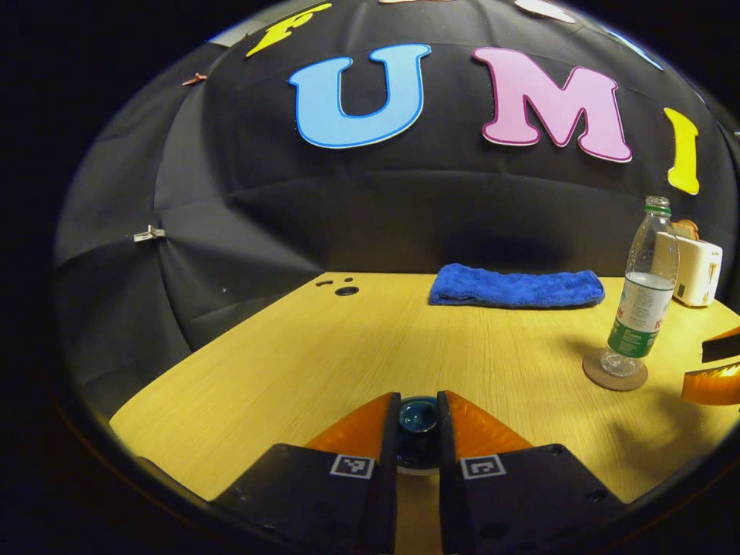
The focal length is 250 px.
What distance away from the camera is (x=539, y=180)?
359 millimetres

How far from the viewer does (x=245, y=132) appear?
19.77 inches

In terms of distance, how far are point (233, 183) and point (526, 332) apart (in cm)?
80.2

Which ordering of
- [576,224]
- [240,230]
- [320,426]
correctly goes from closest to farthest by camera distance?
[320,426] → [576,224] → [240,230]

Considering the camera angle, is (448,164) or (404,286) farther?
(404,286)

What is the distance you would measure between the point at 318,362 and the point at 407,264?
345 millimetres

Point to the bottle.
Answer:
(640, 301)

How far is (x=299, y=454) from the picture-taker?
68 mm

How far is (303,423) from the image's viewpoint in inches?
7.62

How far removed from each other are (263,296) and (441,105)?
2.354 ft

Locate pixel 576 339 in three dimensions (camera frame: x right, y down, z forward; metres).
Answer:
(0.281, 0.100, 0.239)

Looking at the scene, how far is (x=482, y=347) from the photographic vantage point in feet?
0.922

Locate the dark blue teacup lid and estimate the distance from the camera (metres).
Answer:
(418, 418), 0.113 metres

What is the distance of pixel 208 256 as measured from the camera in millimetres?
607

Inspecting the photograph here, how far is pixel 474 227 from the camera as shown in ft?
1.512

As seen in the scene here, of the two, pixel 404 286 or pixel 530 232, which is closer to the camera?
pixel 530 232

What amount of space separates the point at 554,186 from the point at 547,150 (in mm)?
86

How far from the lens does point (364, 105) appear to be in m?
0.398

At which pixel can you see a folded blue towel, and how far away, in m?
[515, 287], 0.402 m

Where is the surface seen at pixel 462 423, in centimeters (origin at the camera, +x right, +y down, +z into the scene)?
(4.1, 8.1, 9.2)
